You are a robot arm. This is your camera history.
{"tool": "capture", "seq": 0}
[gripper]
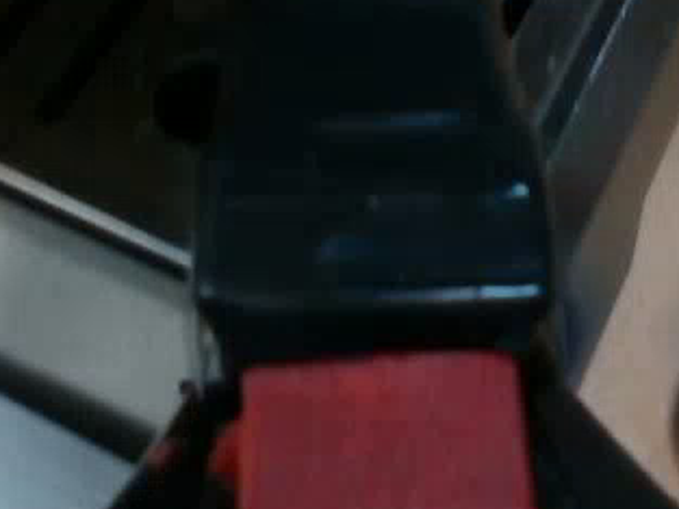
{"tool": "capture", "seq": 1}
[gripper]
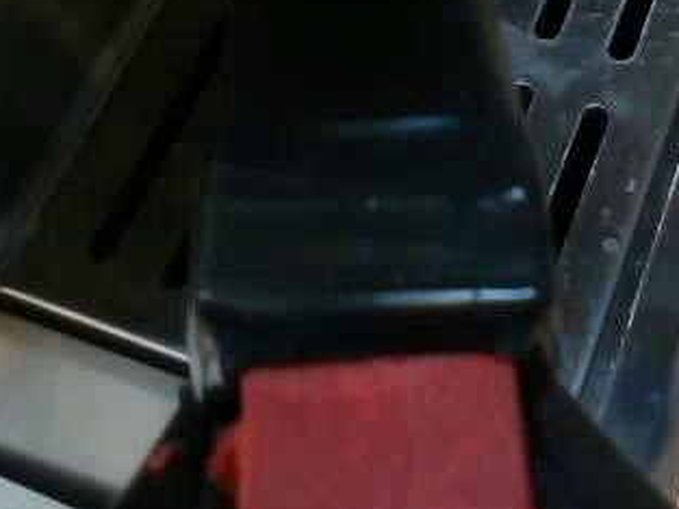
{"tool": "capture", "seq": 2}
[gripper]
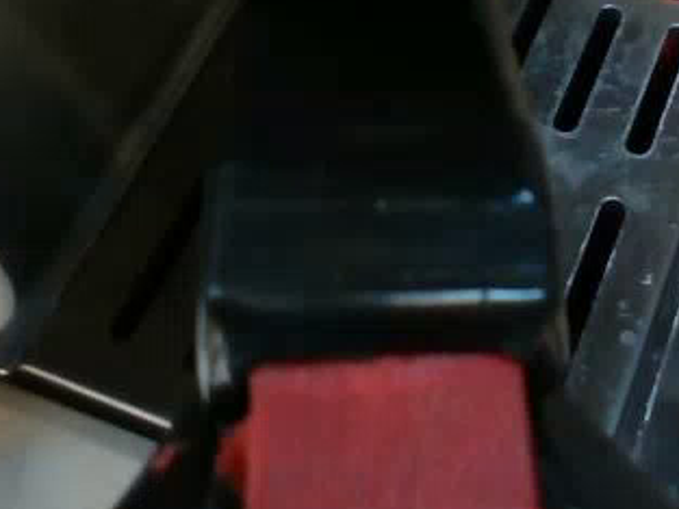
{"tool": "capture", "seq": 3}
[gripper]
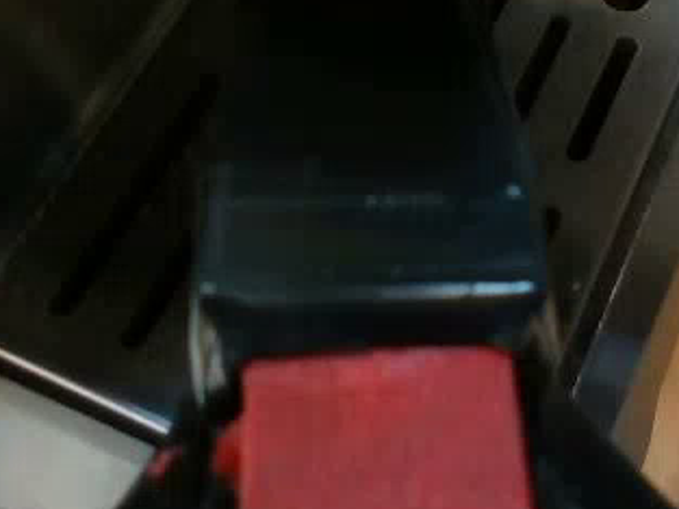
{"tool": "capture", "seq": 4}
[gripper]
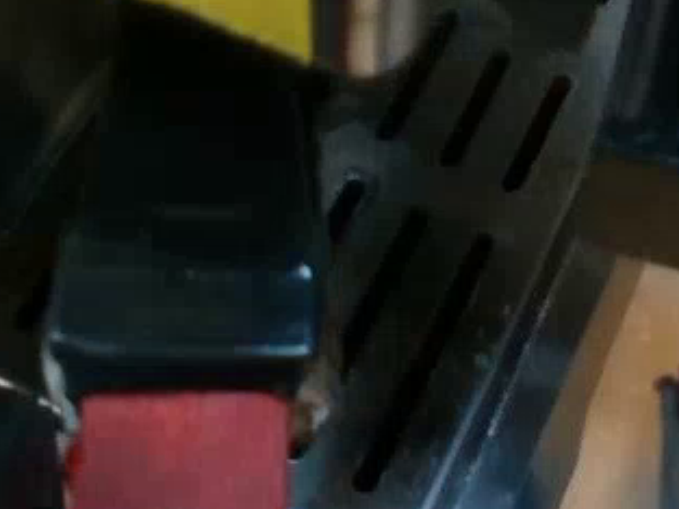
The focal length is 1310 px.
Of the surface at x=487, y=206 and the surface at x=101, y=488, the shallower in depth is the surface at x=101, y=488.
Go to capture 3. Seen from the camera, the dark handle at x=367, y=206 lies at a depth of 10 centimeters.
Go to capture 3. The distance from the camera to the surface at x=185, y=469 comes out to 10 centimeters.
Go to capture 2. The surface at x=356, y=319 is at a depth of 9 centimeters.
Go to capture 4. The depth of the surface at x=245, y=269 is 12 centimeters.
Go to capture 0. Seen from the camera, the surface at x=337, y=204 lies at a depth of 9 centimeters.
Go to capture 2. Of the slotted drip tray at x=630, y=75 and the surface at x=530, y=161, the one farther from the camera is the slotted drip tray at x=630, y=75.
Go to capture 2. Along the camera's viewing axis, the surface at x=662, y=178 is 27 centimeters out.
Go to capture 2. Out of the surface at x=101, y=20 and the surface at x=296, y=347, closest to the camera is the surface at x=296, y=347.
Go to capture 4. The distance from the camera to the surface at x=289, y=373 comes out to 12 centimeters.
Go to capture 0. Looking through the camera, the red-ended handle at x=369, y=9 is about 10 centimeters away.
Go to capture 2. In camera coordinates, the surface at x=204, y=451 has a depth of 10 centimeters.
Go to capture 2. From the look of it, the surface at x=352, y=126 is 10 centimeters from the camera.
